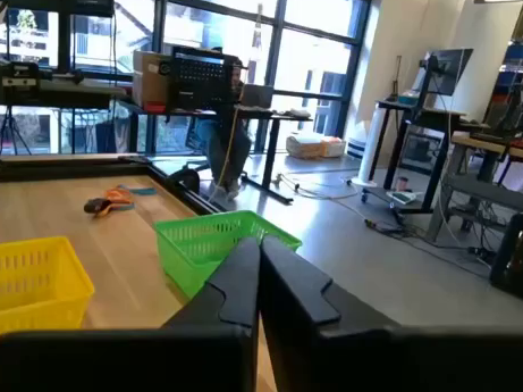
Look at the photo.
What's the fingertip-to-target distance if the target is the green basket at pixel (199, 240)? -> Around 372 mm to the green basket at pixel (199, 240).
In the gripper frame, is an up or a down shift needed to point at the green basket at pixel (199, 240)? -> In the gripper's own frame, pointing straight at the green basket at pixel (199, 240) requires the gripper to move down.
